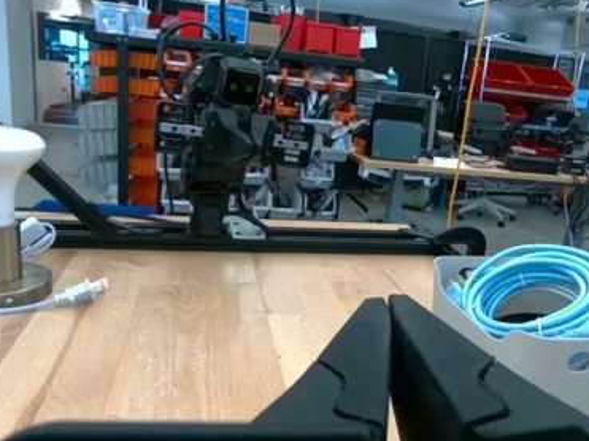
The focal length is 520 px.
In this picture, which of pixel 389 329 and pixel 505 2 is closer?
pixel 389 329

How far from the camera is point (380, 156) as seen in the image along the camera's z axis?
241.7 centimetres

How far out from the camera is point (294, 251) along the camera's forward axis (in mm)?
789

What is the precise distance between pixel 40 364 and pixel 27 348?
31mm

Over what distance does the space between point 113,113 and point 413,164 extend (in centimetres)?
162.9

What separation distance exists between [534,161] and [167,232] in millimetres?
2447

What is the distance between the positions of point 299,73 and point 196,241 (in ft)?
6.567

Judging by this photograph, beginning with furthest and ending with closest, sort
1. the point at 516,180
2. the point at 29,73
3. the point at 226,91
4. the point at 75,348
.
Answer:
the point at 29,73 → the point at 516,180 → the point at 226,91 → the point at 75,348

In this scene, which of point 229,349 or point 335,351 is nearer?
point 335,351

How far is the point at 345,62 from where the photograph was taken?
2.594m

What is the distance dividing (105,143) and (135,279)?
2.548m

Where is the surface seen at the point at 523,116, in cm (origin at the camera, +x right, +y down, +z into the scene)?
(162.1, -73.5, 351.8)

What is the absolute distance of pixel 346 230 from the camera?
0.870m

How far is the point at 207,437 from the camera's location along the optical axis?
0.035 m

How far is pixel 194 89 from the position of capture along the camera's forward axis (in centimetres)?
63.7

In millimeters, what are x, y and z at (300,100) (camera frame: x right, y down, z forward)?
(38, -596, 2577)

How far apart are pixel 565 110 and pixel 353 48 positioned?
1761 mm

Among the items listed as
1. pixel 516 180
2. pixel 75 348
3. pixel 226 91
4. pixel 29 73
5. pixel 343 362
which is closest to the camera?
pixel 343 362

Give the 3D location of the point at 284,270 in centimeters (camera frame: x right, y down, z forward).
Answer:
(-1.1, 6.9, 71.1)

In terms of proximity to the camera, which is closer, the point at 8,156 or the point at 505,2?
the point at 8,156

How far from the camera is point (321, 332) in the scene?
1.791ft

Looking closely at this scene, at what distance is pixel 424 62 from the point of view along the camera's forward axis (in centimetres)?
410.3

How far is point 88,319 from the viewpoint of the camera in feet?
1.758
